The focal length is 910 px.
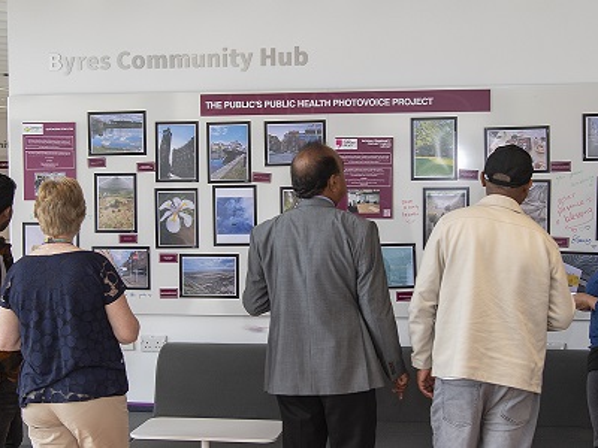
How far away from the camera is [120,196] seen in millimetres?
5021

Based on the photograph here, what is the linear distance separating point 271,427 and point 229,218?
1.26 m

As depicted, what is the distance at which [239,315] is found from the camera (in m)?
4.99

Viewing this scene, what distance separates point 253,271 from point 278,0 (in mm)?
1858

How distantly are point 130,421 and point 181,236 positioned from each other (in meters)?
1.03

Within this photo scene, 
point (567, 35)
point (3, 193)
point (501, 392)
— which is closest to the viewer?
point (501, 392)

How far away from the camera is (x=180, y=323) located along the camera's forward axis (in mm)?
5070

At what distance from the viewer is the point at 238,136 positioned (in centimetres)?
489

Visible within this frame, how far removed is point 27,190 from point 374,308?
2.54m

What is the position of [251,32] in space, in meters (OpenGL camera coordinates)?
(-0.25, 1.02, -4.84)

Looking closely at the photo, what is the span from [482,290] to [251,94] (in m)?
2.15

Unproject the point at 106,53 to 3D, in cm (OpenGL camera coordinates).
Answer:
(-104, 93, -497)

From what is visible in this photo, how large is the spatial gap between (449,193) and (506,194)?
155 cm

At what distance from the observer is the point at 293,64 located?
15.9ft

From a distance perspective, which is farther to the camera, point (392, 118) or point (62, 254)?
point (392, 118)

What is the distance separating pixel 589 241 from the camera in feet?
15.5

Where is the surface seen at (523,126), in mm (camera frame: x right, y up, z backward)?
(1156, 503, -4665)

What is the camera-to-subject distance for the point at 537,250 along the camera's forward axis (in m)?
3.10

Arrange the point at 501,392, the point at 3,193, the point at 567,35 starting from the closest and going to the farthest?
1. the point at 501,392
2. the point at 3,193
3. the point at 567,35

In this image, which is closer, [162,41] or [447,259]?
[447,259]

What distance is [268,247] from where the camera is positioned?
347 cm

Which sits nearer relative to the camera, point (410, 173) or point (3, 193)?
point (3, 193)

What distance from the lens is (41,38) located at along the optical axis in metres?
5.02
